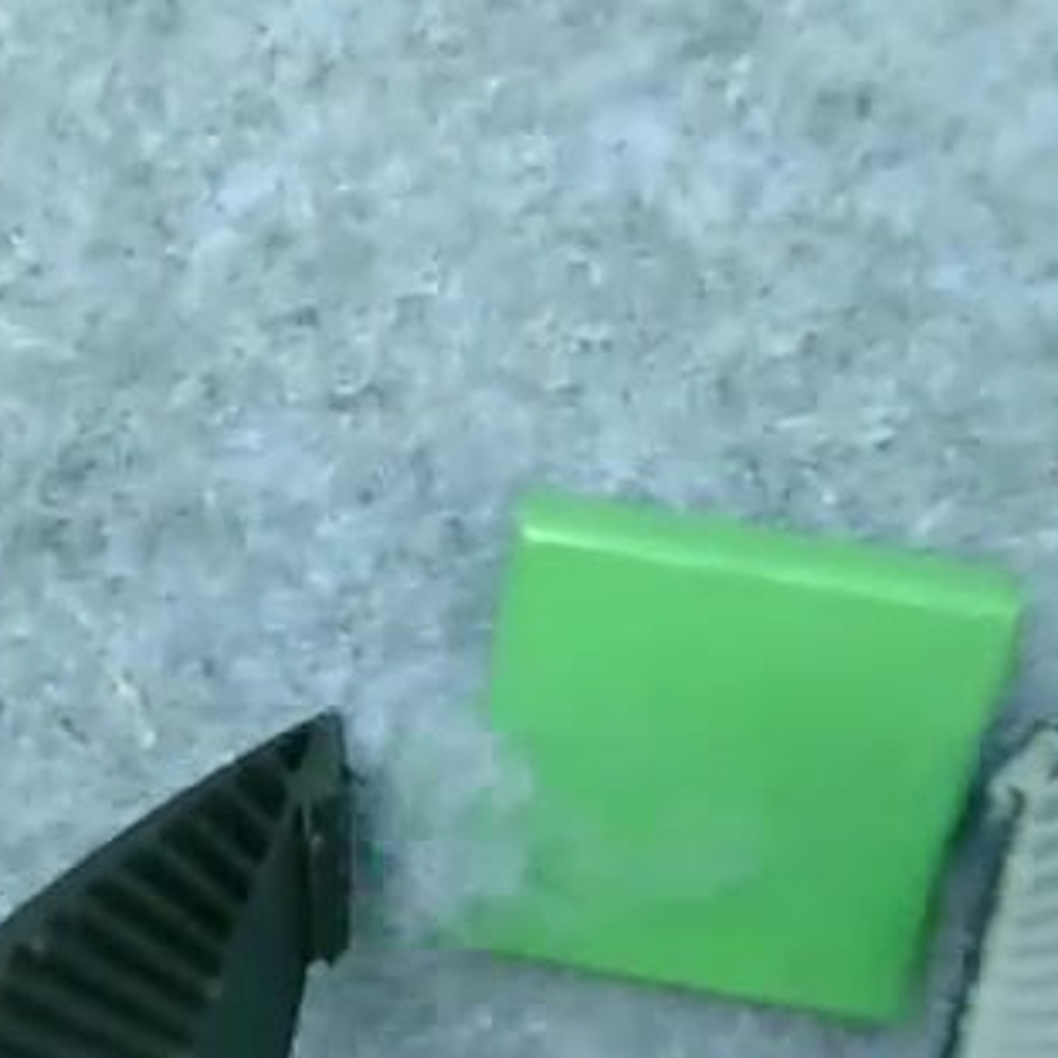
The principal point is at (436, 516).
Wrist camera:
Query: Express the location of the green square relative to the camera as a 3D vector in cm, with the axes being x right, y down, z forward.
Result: (2.1, 1.4, 10.6)
